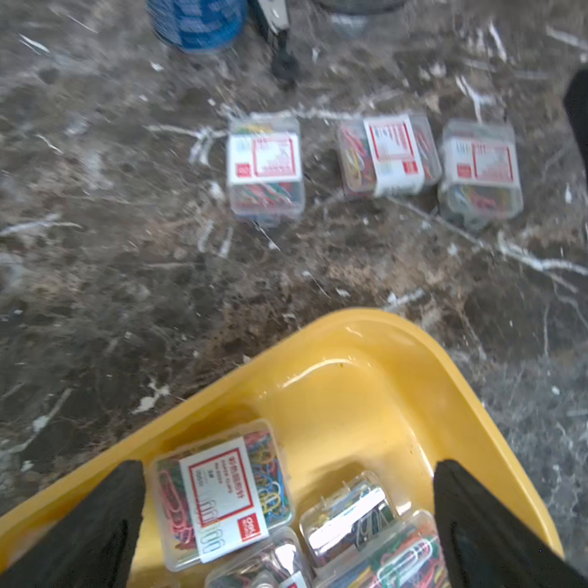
Input: Left or right: where is the blue can at (199, 25) relative to the jaws?
Output: Left.
Input: Report the distance the blue can at (199, 25) lies ahead of the fingertips along the gripper's heading.
Output: 0.260 m.
Input: Identify whether the end effector should move up or down in the wrist image to point at the blue can at (199, 25).
Output: Up.
